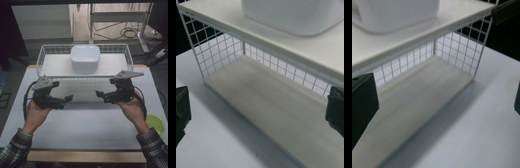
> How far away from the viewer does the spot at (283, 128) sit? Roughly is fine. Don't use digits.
Twenty-nine centimetres.
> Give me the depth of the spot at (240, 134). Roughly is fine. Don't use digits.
Thirty centimetres.
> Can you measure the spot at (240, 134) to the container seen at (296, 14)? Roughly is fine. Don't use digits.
Twenty-four centimetres.
